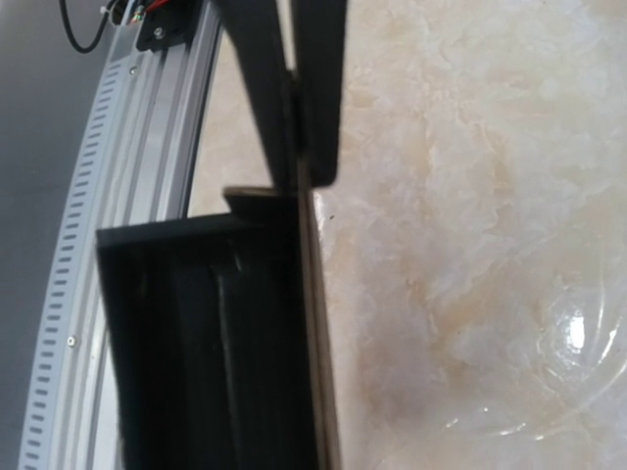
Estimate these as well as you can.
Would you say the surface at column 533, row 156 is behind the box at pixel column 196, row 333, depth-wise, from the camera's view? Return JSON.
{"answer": true}

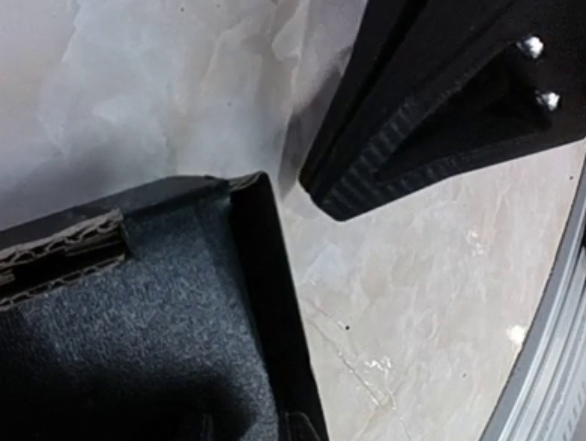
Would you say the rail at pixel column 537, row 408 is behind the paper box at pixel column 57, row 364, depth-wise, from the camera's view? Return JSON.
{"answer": true}

